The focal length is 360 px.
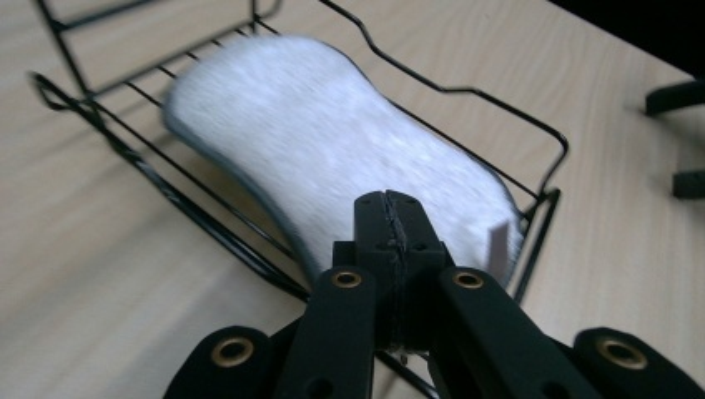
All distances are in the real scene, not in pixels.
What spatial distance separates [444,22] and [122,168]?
0.295 m

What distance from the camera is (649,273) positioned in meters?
0.219

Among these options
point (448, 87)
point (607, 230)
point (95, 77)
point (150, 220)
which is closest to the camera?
point (150, 220)

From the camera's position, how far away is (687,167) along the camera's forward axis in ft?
0.960

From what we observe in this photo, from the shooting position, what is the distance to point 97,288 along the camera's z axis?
14.7 cm

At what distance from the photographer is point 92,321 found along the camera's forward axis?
0.460 ft

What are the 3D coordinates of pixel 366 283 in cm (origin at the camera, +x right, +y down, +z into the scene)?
(0.3, 1.6, 7.0)

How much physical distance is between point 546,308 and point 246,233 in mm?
159

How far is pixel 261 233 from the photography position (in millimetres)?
174

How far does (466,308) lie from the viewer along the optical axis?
0.208 ft

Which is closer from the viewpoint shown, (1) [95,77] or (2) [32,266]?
(2) [32,266]

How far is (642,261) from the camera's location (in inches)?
8.77

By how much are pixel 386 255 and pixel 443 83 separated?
0.766 ft

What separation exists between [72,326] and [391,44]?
27.6 centimetres

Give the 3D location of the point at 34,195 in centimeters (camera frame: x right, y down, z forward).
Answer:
(-14.5, -0.2, 16.3)

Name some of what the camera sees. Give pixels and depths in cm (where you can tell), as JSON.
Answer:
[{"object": "sponge", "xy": [333, 150]}, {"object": "basket", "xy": [125, 142], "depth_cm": 18.9}]

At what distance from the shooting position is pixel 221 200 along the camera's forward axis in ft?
0.587

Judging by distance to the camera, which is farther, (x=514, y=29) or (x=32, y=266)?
(x=514, y=29)
